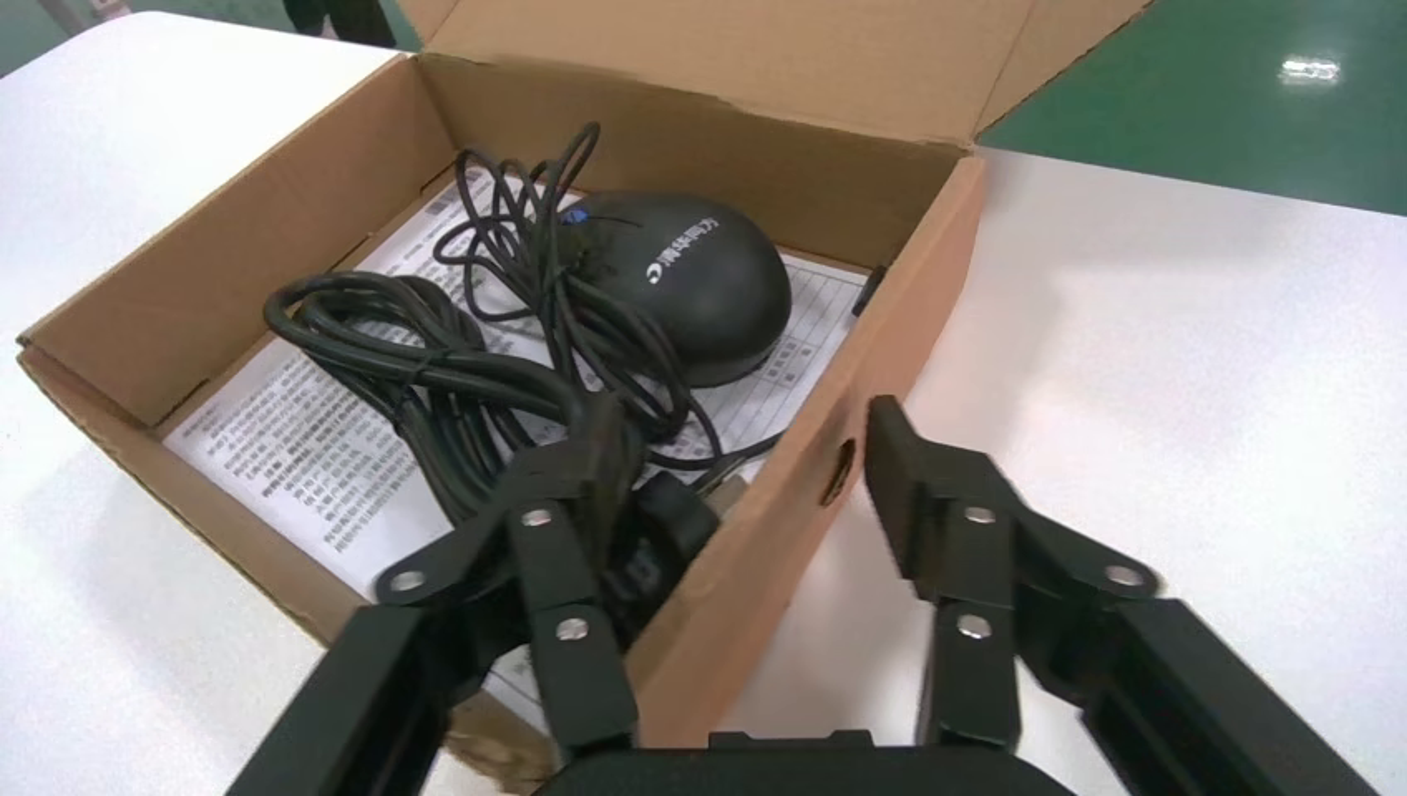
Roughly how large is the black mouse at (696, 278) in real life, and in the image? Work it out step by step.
True size ~ 7.6 cm
Edges: (608, 191), (770, 351)
Size in pixels = sqrt((770 - 608)**2 + (351 - 191)**2) = 228 px
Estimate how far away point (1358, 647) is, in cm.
16.4
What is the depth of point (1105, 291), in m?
0.229
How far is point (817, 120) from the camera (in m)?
0.226
